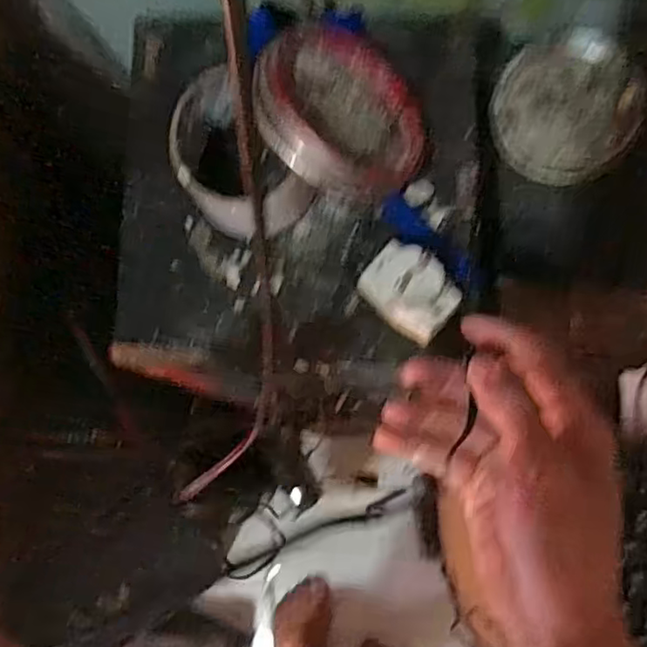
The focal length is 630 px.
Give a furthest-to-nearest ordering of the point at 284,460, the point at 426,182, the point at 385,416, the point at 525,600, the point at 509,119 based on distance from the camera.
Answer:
the point at 284,460 → the point at 509,119 → the point at 426,182 → the point at 385,416 → the point at 525,600

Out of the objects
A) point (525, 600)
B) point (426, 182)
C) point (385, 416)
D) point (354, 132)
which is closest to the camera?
point (525, 600)

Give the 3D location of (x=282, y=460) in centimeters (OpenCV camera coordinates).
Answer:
(-6.7, 22.9, 103.2)

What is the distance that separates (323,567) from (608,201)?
0.80m

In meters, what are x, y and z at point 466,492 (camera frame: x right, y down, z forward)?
(0.072, 0.084, 0.303)

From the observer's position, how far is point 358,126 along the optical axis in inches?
14.24

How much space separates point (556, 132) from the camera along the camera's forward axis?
44.0 centimetres

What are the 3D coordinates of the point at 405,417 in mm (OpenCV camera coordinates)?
(40, 45, 296)

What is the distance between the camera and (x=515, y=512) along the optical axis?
250 mm

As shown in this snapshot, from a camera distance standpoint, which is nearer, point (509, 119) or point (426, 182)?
point (426, 182)

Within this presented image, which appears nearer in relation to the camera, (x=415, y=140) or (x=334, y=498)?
(x=415, y=140)

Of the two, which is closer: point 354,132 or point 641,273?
point 354,132

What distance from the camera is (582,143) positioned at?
1.433 ft

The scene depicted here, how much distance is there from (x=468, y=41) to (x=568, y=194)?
0.402 feet

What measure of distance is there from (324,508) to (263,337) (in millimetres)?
718

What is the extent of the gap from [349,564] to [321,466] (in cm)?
17.4

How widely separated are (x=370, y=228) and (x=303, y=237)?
4.2 cm

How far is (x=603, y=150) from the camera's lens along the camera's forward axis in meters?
0.43

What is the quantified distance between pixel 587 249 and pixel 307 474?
27.73 inches

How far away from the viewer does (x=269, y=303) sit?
0.39 meters

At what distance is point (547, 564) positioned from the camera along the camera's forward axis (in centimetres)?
24.1

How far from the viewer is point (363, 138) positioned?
14.19 inches

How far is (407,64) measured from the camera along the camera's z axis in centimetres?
40.4
